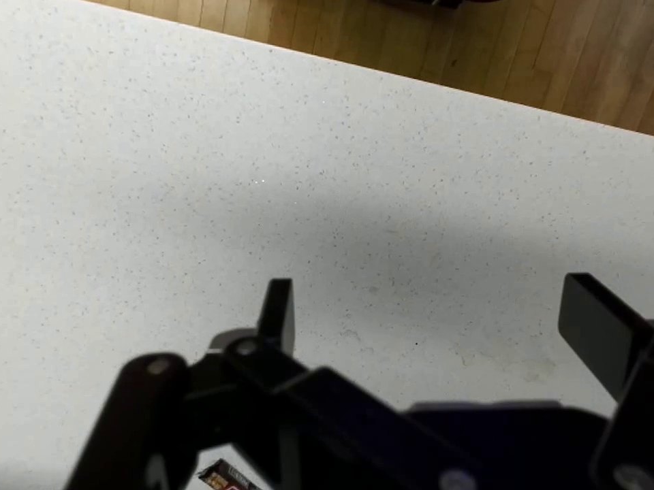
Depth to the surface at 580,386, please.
Roughly 62.9 cm

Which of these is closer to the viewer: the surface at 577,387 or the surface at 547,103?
The surface at 577,387

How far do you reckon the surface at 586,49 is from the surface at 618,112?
Roughly 20.7 cm

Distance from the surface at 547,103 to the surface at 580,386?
Roughly 97.0 cm

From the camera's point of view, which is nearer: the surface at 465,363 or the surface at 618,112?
The surface at 465,363

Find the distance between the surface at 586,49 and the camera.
Roughly 131.5 cm

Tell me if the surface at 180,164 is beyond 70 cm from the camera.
No

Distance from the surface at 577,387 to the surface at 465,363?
Roughly 15.3 cm

